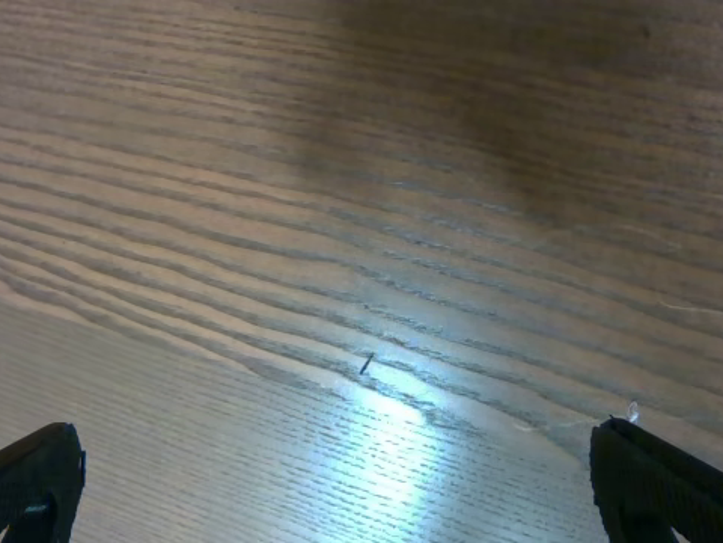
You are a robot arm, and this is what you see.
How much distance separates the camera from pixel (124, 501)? around 239 mm
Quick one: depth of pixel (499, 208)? around 182 mm
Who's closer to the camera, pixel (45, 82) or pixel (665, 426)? pixel (665, 426)
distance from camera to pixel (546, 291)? around 184 mm
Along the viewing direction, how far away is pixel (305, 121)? around 191 mm
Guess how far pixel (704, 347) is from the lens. around 176 mm
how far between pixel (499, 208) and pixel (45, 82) around 201 mm
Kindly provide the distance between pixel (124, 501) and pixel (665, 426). around 245 mm
